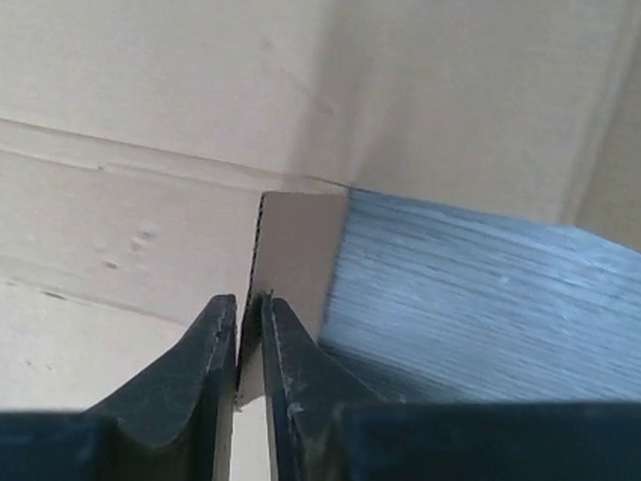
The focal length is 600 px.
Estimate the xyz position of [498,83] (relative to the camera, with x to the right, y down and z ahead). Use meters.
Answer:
(0.048, -0.043, 0.169)

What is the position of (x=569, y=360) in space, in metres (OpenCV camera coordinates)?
(0.077, 0.037, 0.194)

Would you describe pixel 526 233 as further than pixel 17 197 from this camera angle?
No

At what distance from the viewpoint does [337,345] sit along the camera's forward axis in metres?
0.207

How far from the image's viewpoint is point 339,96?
17.8cm

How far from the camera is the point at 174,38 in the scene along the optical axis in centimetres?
18.0

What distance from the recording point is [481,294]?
19.2 cm

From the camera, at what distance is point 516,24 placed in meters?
0.163

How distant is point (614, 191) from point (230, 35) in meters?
0.119

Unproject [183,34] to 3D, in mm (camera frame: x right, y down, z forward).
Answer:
(-42, -64, 179)

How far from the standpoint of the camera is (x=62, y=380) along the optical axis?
0.236m

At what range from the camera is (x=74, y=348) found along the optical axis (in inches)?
9.00

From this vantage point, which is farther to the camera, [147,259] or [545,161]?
[147,259]

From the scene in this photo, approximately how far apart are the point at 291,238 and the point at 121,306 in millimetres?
96

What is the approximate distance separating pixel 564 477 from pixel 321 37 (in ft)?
0.515

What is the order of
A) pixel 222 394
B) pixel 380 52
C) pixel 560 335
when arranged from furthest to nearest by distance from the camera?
pixel 560 335 > pixel 380 52 > pixel 222 394

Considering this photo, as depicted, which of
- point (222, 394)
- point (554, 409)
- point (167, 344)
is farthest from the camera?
point (167, 344)

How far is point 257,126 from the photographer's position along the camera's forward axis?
0.184 metres

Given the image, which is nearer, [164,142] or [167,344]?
[164,142]

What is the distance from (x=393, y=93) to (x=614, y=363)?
0.351 ft

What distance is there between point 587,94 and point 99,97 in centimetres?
14.7

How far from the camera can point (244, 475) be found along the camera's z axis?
23.1cm

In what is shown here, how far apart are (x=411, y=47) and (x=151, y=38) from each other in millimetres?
80
